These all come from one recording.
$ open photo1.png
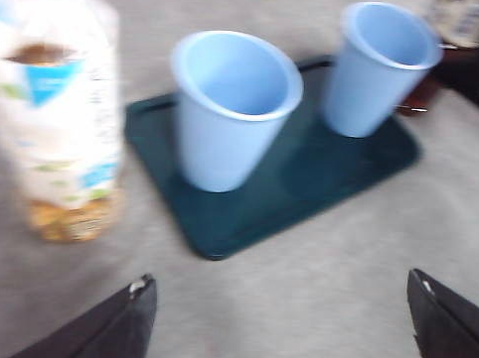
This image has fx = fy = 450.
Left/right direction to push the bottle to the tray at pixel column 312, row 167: right.
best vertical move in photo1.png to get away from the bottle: down
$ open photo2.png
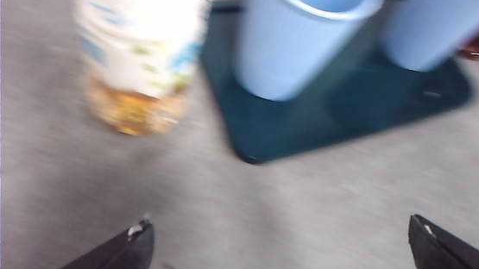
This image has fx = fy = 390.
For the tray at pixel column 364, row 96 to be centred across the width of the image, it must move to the left.
